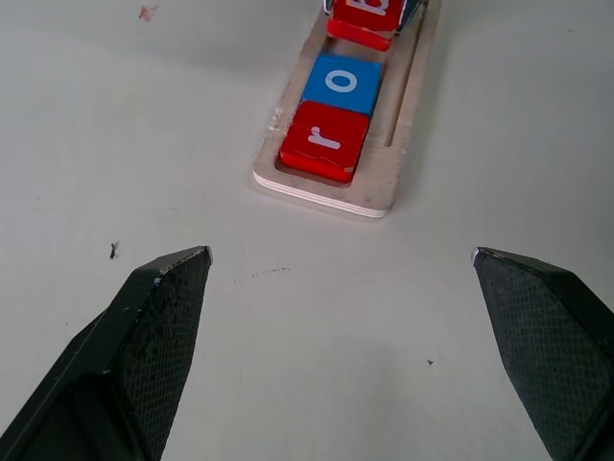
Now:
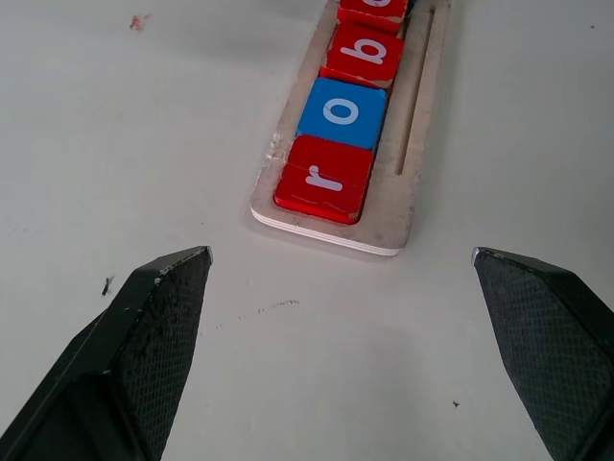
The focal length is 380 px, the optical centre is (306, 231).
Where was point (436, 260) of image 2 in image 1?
[418, 223]
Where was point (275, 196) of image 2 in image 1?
[275, 159]
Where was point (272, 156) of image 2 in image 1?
[274, 127]
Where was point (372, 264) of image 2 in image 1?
[361, 224]
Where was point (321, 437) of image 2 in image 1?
[309, 371]
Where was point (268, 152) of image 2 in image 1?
[270, 124]
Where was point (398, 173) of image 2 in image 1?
[387, 145]
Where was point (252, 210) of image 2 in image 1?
[255, 174]
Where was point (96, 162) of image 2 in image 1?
[111, 126]
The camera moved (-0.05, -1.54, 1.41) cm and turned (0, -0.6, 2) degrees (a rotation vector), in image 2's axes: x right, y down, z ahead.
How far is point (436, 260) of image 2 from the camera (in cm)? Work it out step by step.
Match in image 1: (418, 223)
Lens distortion: small
With the camera's turn undone = (418, 223) rotated by (0, 0.6, -2) degrees = (422, 219)
Shift in y = 219 - 260 = -41 px
Pixels from centre = 219 - 231 = -12 px
Depth = (focal length * move down - pixels from centre * move ahead) / shift = (380 * (-1.54) - (-12) * 1.41) / (-41) = (-585.2 - (-16.92)) / (-41) = -568.28 / (-41) = 13.9 cm
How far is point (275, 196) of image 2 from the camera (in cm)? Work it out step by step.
Match in image 1: (275, 159)
Lens distortion: small
With the camera's turn undone = (275, 159) rotated by (0, 0.6, -2) degrees = (277, 160)
Shift in y = 160 - 196 = -36 px
Pixels from centre = 160 - 231 = -71 px
Depth = (focal length * move down - pixels from centre * move ahead) / shift = (380 * (-1.54) - (-71) * 1.41) / (-36) = (-585.2 - (-100.11)) / (-36) = -485.09 / (-36) = 13.5 cm
